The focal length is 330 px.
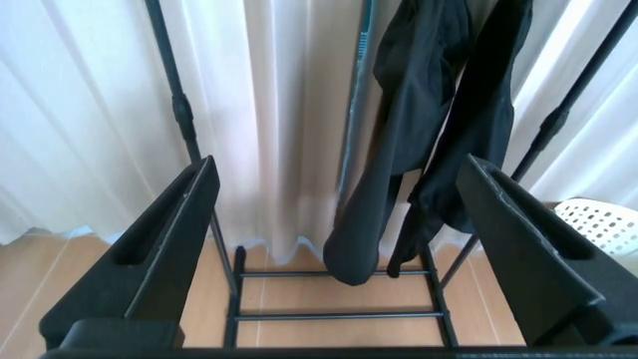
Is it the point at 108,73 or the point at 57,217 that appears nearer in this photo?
the point at 108,73

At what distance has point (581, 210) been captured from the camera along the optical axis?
3.860 feet

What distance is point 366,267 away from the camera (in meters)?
0.589

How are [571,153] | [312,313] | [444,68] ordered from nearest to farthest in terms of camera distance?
[444,68] → [571,153] → [312,313]

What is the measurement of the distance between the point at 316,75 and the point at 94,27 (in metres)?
0.472

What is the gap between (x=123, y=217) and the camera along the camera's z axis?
1.206 meters

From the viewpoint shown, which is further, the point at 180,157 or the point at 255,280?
the point at 255,280

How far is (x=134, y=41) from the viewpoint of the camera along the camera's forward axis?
0.678m

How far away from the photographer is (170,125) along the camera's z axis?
85.8 cm

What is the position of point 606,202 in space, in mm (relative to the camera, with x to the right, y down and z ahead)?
(1035, 82, 1137)

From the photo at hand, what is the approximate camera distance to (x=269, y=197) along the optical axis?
42.10 inches

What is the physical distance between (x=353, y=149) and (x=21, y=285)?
139.0 centimetres

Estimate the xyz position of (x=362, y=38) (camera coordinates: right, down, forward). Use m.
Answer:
(0.097, -0.295, 0.671)

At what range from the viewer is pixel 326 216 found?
118.6 centimetres

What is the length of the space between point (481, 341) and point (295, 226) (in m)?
0.780

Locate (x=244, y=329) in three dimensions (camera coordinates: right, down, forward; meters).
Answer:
(-0.252, 0.533, 1.145)

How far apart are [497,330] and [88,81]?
1483mm

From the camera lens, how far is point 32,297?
1215 mm

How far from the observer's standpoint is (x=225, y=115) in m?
0.832

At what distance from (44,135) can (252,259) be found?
819mm

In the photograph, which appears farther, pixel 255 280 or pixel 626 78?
pixel 255 280

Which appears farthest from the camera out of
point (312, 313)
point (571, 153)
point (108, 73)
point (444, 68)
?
point (312, 313)

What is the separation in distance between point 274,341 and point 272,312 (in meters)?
0.105
